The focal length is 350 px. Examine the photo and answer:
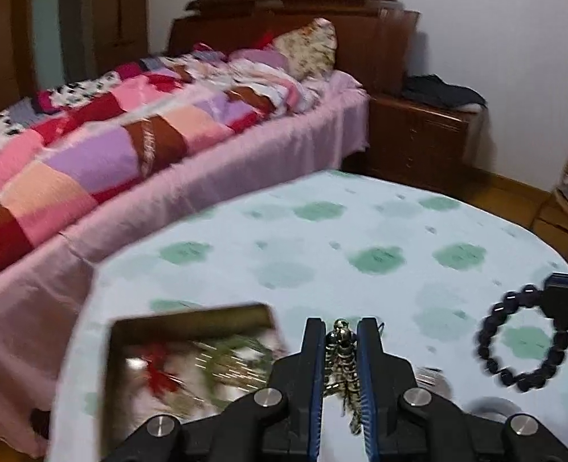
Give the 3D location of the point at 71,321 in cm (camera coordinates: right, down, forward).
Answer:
(-53.3, 21.3, 73.1)

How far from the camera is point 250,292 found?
370 mm

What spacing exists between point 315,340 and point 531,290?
0.419ft

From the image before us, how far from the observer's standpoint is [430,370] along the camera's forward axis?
267mm

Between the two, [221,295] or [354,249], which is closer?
[221,295]

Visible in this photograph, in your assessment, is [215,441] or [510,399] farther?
[510,399]

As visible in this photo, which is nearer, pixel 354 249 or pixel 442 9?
pixel 354 249

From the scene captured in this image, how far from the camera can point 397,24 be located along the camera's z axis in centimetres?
152.3

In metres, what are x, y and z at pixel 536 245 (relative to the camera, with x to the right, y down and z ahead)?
(0.344, 0.019, 0.392)

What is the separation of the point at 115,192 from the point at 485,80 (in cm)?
179.0

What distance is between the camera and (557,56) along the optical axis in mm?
1203

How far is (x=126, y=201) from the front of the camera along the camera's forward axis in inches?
33.75

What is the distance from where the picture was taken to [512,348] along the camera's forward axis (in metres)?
0.275

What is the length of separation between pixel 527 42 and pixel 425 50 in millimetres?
578

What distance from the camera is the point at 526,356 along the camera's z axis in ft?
0.865

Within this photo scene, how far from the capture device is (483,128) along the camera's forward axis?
5.453ft

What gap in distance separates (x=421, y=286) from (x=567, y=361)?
18.6 cm
